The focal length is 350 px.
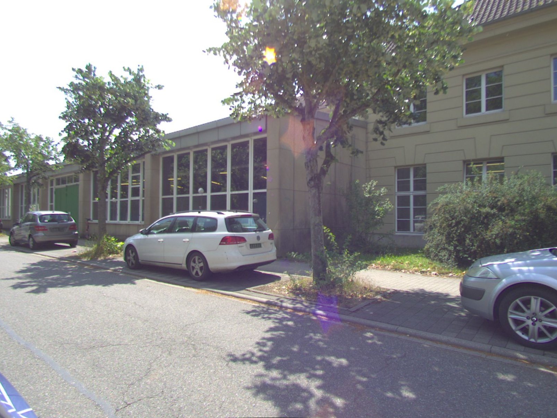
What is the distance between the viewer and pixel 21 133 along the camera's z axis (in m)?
17.3

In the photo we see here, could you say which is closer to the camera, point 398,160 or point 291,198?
point 291,198

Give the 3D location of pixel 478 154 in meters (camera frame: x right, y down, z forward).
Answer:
(7.20, -1.91, 12.67)

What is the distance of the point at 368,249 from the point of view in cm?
1119

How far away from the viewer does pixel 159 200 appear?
1598 centimetres

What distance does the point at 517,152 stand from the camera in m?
11.9

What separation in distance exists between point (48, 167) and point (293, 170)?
14.5 meters

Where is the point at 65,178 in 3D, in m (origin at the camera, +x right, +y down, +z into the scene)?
(-14.77, -2.04, 23.79)

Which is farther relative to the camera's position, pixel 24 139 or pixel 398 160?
pixel 24 139

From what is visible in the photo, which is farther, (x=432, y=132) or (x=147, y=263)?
(x=432, y=132)

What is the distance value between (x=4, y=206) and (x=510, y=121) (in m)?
41.5

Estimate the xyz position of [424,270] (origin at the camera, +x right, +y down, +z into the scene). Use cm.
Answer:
(353, 143, 848)

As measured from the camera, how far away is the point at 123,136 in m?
12.8

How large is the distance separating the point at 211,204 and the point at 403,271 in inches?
312

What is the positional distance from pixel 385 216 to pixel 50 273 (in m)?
9.72

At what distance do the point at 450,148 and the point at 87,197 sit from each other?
19.6 metres

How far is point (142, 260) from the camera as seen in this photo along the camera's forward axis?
863cm

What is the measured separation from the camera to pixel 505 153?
12.1 meters

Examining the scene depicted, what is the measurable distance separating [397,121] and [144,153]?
9.80m

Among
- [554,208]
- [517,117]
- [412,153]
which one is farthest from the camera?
[412,153]

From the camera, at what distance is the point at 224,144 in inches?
517

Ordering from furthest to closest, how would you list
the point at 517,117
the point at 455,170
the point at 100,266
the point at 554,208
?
the point at 455,170 > the point at 517,117 > the point at 100,266 > the point at 554,208

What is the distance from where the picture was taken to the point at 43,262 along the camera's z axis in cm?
1155
